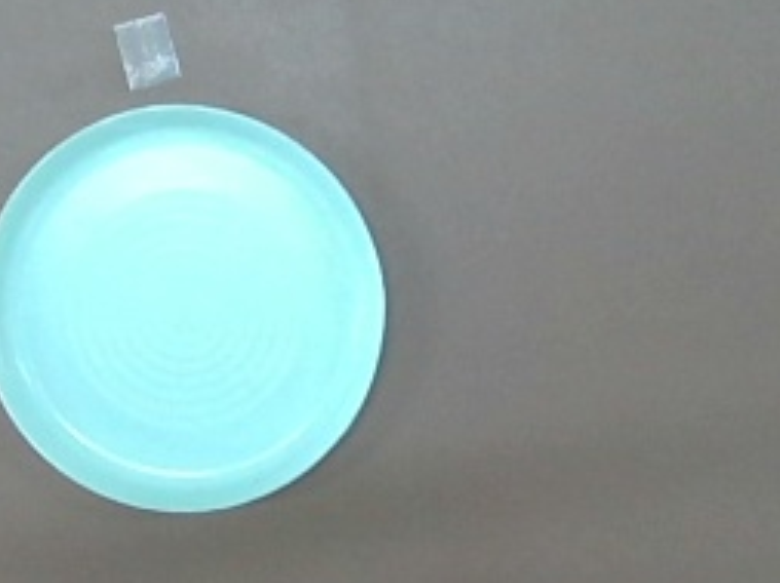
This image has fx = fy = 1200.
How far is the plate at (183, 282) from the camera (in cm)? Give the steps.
Actual size ~ 18.1 cm
Edge pixels: (181, 106), (181, 510)
Size in the image = 510 - 106 = 404 px
Distance = focal length * actual size / size in the image = 1200 * 18.1 / 404 = 53.8 cm
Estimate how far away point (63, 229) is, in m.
0.535
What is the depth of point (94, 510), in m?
0.570
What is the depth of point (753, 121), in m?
0.533
